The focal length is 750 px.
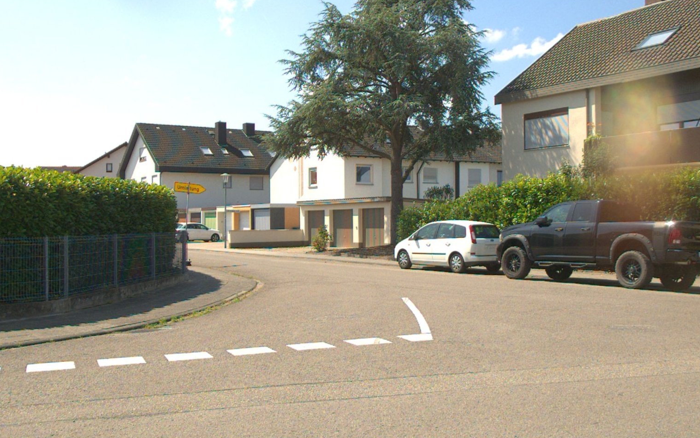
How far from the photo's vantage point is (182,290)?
56.6 feet

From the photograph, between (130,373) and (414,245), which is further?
(414,245)

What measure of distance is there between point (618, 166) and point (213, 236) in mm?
35341

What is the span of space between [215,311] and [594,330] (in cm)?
707

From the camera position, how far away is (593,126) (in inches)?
1175

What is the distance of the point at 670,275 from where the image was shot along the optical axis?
60.4 feet

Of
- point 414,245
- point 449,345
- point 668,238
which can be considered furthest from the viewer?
point 414,245

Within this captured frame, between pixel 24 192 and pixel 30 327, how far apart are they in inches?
97.3

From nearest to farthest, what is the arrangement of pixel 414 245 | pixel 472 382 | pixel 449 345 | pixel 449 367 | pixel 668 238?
pixel 472 382
pixel 449 367
pixel 449 345
pixel 668 238
pixel 414 245

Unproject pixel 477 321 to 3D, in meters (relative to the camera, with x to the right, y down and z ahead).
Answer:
(1.87, 1.43, 11.02)

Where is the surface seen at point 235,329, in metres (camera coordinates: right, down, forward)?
(-1.72, 1.57, 11.17)

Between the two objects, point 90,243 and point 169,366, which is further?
point 90,243

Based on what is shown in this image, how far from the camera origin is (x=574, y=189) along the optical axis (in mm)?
23968

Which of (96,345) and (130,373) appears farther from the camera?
(96,345)

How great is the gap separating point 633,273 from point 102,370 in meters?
13.6

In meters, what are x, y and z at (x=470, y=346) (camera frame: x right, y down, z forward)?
(1.44, 1.44, 8.97)

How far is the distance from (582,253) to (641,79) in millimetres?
13755

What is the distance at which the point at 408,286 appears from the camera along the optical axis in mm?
17476

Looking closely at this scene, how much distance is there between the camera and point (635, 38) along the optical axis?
3147 cm

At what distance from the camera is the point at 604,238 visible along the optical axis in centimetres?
1832

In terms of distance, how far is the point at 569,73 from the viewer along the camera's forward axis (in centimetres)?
3188

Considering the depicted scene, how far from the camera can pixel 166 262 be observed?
19.0 metres

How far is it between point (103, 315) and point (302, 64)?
25.5m
